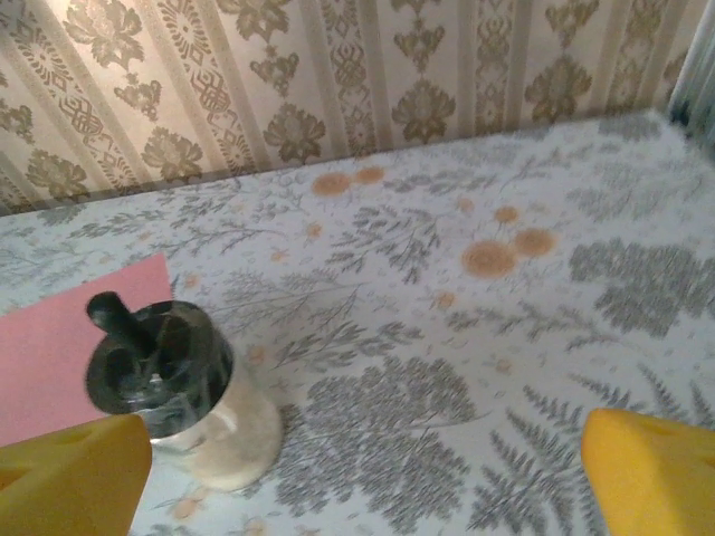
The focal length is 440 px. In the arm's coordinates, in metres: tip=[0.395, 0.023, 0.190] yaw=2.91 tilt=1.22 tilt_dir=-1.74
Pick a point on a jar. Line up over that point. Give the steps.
Jar: at (179, 391)
Where the gripper would land: below the image
Error right in the image ≈ -0.090 m
Error up in the image ≈ 0.053 m
Image right, in the arm's axes = (cos(yaw), sin(yaw)) = (cos(2.91), sin(2.91)) = (-0.973, 0.230)
Image up, in the arm's axes = (-sin(yaw), cos(yaw)) = (-0.230, -0.973)
Move = error right × image right + error up × image up = -0.090 × (-0.973, 0.230) + 0.053 × (-0.230, -0.973) = (0.075, -0.072) m
New position = tip + move = (0.395, 0.023) + (0.075, -0.072) = (0.470, -0.049) m
Length of the move = √(0.075² + (-0.072)²) = 0.104 m
Already lined up (within 0.02 m)? 0.104 ≥ 0.02, so no
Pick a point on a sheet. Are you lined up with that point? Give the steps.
Sheet: at (56, 346)
Where the gripper would land: below the image
Error right in the image ≈ -0.282 m
Error up in the image ≈ 0.166 m
Image right, in the arm's axes = (cos(yaw), sin(yaw)) = (cos(2.91), sin(2.91)) = (-0.973, 0.230)
Image up, in the arm's axes = (-sin(yaw), cos(yaw)) = (-0.230, -0.973)
Move = error right × image right + error up × image up = -0.282 × (-0.973, 0.230) + 0.166 × (-0.230, -0.973) = (0.236, -0.226) m
New position = tip + move = (0.395, 0.023) + (0.236, -0.226) = (0.631, -0.203) m
Length of the move = √(0.236² + (-0.226)²) = 0.327 m
Lined up (within 0.02 m)? 0.327 ≥ 0.02, so no
